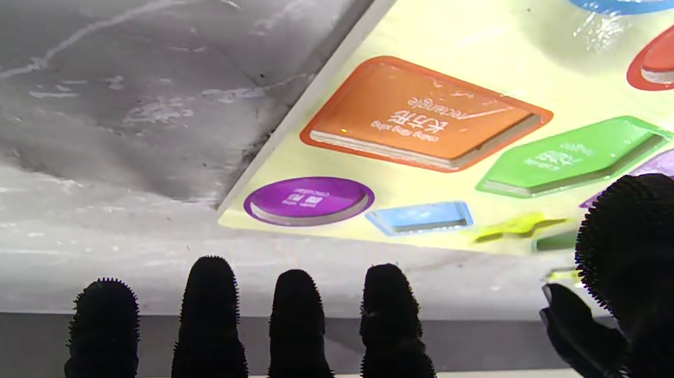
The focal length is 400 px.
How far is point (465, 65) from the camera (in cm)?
8.7
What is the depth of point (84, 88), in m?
0.093
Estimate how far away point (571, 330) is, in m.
0.225
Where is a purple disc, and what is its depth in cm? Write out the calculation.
Location: (304, 202)
Endpoints: (245, 201), (372, 201)
Size in the image = 372 - 245 = 127 px
Physical size ≈ 5.0 cm
Distance from the camera = focal length · physical size / size in the image = 400 · 5.0 / 127 = 15.7 cm
